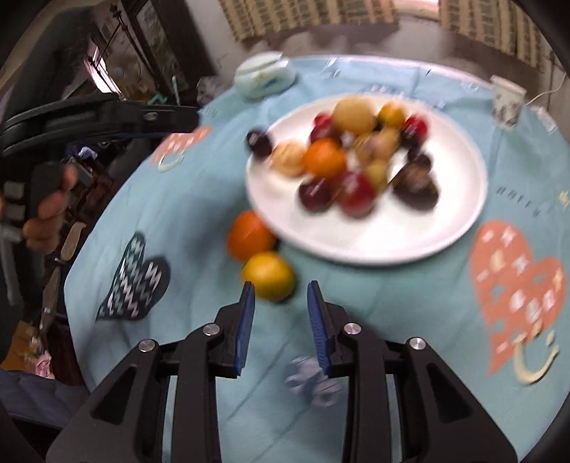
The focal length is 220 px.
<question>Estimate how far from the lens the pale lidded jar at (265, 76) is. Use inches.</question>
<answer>Around 14 inches</answer>
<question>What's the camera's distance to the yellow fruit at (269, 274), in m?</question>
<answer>Around 0.15 meters</answer>
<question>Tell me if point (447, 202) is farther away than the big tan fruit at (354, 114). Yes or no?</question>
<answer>No</answer>
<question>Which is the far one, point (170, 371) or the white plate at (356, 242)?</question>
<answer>The white plate at (356, 242)</answer>
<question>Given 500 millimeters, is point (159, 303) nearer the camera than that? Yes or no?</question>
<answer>Yes</answer>
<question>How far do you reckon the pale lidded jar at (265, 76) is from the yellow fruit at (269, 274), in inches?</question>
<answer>Around 15 inches</answer>
